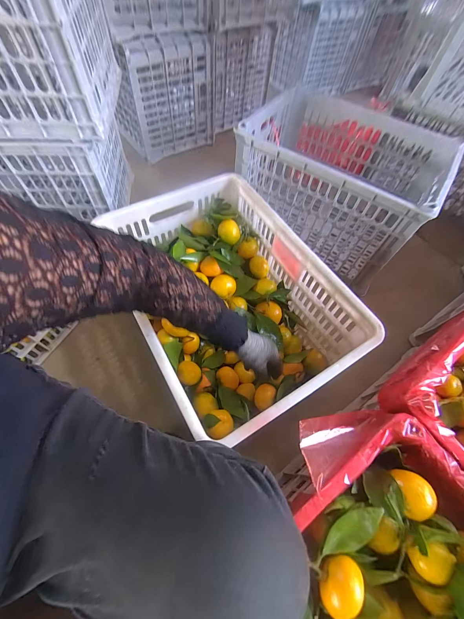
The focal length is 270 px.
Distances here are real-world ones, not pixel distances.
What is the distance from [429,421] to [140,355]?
0.596 metres

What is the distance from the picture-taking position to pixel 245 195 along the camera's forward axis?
622mm

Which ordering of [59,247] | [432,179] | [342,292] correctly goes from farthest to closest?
[432,179], [342,292], [59,247]

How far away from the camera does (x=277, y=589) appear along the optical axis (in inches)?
6.80

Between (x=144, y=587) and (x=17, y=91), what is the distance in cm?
79.1

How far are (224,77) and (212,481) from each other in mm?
1365

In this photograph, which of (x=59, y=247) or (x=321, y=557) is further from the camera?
(x=321, y=557)

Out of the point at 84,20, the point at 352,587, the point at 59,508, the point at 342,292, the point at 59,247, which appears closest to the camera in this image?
the point at 59,247

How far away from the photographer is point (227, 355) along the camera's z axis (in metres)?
0.641

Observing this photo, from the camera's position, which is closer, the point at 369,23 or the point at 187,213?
the point at 187,213

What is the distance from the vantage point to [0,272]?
14.3 centimetres

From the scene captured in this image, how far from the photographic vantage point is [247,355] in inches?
18.03

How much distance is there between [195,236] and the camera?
2.135 ft

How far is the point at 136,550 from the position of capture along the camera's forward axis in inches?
7.36

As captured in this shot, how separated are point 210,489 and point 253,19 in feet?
4.297

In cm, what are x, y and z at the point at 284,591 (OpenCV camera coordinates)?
(3.4, 18.3, 17.4)

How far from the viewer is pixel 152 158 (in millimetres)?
1096

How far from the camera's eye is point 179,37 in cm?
84.4

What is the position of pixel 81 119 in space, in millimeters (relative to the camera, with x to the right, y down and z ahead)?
(-318, -402, 569)

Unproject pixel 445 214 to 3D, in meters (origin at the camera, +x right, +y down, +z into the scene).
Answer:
(0.853, -0.380, 1.074)

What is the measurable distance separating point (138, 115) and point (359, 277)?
0.952 metres

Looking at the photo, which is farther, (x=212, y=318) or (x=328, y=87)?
(x=328, y=87)

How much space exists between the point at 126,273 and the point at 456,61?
3.490ft
